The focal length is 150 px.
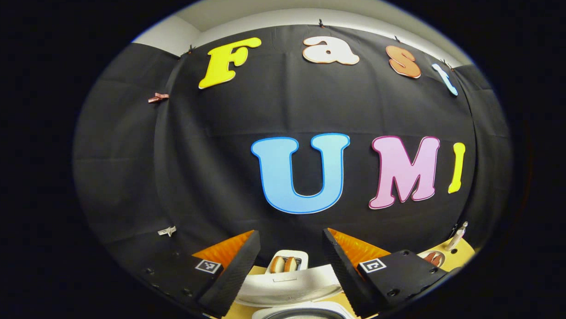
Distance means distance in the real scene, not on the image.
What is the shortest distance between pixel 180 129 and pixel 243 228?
0.55 m

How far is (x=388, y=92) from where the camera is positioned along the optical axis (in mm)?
400

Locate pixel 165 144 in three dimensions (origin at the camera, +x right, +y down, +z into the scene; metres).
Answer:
(-0.540, -0.084, 0.514)

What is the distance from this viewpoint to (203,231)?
526mm

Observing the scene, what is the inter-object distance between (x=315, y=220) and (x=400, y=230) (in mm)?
387

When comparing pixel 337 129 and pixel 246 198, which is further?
pixel 246 198

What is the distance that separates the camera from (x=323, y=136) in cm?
45.5

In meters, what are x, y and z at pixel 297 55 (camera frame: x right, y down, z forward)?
(0.053, -0.479, 0.454)

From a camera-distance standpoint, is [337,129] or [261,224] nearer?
[337,129]

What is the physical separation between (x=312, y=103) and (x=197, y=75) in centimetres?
57.2

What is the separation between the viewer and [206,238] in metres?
0.53

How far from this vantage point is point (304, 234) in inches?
18.80

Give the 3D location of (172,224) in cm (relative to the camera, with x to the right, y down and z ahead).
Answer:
(-54.1, 34.7, 49.3)

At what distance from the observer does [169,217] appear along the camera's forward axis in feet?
1.62

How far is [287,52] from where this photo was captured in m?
0.46

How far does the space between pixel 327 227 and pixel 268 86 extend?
61.5 centimetres

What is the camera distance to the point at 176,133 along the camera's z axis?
0.52 meters

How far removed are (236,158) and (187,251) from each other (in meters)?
0.63

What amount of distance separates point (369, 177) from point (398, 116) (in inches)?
11.56

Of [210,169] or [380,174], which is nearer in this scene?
[380,174]

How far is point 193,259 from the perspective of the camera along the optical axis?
0.06 metres
